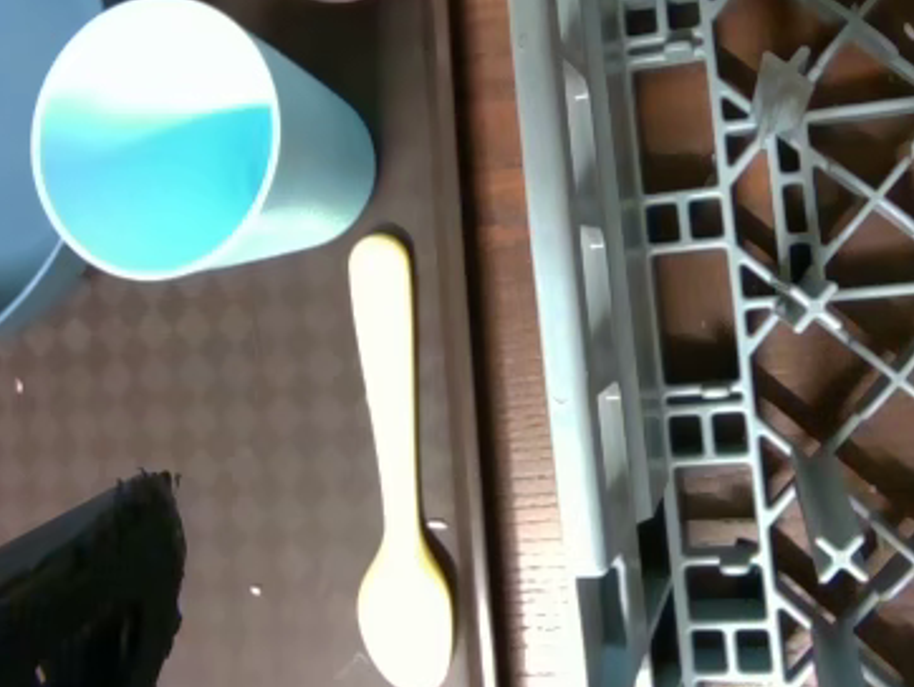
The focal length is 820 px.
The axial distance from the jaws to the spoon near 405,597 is 13.4 cm.
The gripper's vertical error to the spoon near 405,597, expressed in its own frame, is 15.8 cm down.
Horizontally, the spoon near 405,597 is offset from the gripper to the left.
